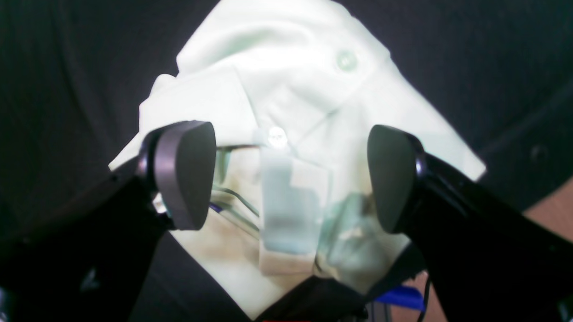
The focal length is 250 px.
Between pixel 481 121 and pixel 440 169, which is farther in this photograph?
pixel 481 121

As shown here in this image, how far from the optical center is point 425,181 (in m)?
0.07

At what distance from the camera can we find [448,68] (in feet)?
0.61

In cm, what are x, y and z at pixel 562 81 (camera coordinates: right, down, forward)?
(18.8, -5.4, 16.6)

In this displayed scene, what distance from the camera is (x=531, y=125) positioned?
6.92 inches

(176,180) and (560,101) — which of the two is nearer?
(176,180)

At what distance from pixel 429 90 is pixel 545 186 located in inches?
4.24

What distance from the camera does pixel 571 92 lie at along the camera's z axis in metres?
0.16

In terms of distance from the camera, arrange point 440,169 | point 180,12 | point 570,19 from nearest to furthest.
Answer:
point 440,169, point 570,19, point 180,12

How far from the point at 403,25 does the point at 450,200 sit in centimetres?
18.0

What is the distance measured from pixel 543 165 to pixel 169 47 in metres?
0.33

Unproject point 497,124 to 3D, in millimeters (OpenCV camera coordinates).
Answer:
(155, -27, 182)

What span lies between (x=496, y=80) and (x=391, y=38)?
0.08 metres

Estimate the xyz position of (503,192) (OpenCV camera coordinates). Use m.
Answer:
(0.164, 0.024, 0.187)

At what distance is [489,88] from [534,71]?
0.091 ft

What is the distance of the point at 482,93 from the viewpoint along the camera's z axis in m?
0.18

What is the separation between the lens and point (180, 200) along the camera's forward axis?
0.262 feet

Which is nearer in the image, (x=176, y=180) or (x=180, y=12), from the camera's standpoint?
(x=176, y=180)

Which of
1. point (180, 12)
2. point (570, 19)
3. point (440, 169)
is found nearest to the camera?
point (440, 169)

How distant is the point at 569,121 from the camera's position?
0.551ft

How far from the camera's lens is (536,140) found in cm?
17.6

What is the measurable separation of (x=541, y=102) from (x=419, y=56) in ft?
0.29

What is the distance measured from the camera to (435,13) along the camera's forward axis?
18.6cm
